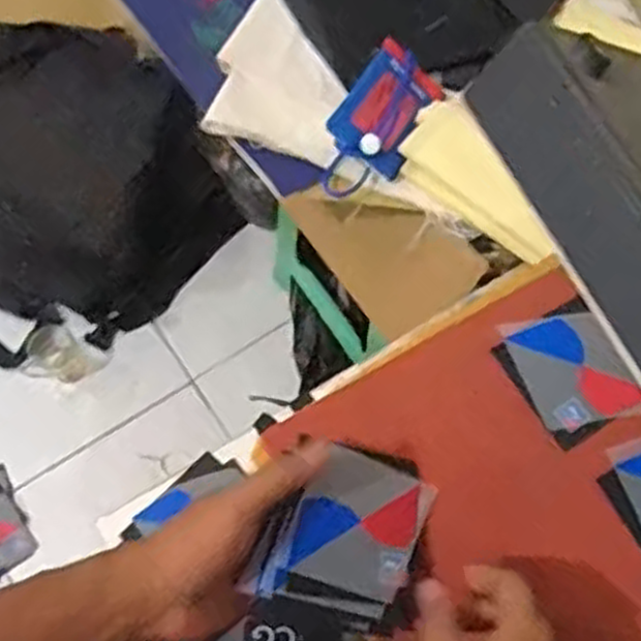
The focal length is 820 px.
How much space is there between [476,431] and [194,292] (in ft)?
3.03

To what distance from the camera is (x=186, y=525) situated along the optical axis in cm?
43.7

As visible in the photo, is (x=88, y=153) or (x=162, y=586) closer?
(x=162, y=586)

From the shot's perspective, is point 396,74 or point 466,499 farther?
point 396,74

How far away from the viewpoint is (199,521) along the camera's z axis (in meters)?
0.44

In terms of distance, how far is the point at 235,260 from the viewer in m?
1.46

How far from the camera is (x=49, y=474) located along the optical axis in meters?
1.32

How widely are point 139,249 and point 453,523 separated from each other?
105.8cm

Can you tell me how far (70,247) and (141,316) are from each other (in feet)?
0.57

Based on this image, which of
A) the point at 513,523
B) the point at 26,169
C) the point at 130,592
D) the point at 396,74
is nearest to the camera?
the point at 130,592

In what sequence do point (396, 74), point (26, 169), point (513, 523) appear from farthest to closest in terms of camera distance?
point (26, 169) → point (396, 74) → point (513, 523)

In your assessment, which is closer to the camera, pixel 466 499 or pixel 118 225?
pixel 466 499

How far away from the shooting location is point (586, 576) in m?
0.52

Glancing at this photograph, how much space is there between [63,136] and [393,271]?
0.87m

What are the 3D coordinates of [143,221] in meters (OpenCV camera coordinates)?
(-0.303, -0.165, 1.478)

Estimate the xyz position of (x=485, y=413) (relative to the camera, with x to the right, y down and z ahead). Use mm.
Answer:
(116, 65, 564)

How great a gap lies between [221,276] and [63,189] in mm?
302

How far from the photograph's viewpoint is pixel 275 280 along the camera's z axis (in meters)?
1.41

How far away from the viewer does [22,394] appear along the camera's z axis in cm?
143.2

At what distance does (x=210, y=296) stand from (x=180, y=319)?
0.213 ft

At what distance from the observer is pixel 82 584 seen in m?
0.41

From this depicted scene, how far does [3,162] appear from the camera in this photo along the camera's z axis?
148.1 centimetres

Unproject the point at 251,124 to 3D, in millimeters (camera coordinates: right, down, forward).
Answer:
(-62, -181, 808)
